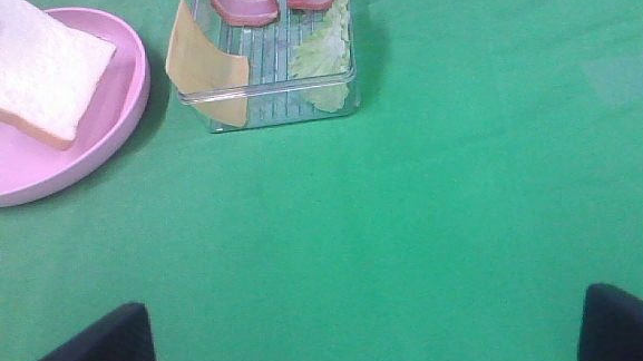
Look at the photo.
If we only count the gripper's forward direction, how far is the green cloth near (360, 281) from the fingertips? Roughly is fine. approximately 21 centimeters
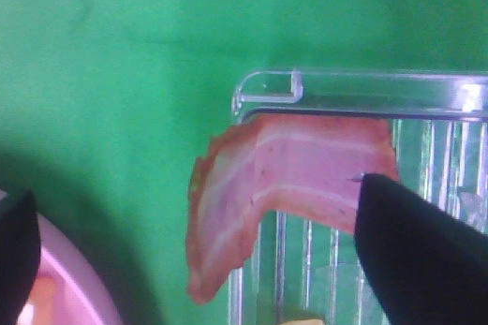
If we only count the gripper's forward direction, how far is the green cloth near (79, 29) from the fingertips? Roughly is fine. approximately 11 centimeters
